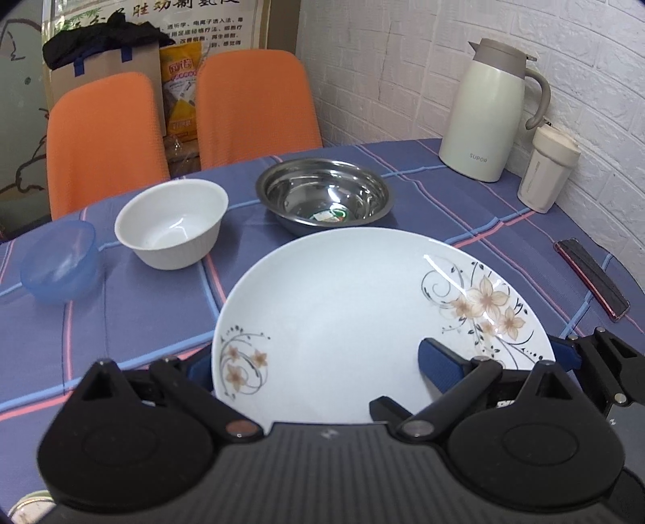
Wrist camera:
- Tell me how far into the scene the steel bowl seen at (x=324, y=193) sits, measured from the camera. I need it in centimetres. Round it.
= 34
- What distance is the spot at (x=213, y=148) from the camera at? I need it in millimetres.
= 732
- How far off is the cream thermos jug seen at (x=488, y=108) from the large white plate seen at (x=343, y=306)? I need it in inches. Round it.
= 17
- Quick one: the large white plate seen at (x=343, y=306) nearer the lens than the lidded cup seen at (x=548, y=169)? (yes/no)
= yes
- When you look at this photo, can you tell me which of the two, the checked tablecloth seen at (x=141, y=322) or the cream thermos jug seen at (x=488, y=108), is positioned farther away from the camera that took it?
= cream thermos jug
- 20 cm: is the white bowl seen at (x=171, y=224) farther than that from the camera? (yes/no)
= yes
